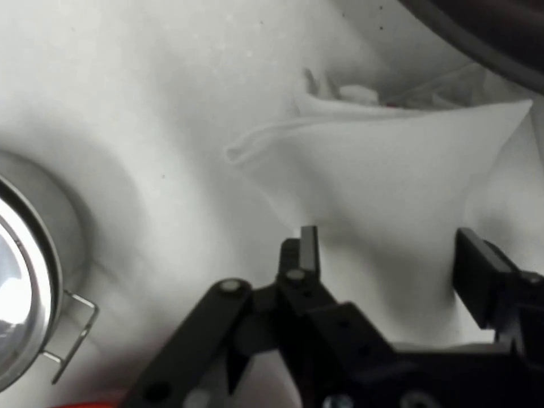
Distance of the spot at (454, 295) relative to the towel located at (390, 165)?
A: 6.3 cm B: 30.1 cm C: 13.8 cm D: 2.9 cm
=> A
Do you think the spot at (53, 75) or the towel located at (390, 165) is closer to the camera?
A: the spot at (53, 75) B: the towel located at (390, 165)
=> B
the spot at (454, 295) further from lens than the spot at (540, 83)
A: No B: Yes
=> B
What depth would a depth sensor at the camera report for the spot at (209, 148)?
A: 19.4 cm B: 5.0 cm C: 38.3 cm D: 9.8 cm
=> A
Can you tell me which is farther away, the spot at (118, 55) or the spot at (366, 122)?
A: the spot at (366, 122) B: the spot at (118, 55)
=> B
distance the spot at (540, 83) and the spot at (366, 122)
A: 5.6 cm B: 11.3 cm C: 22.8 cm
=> A
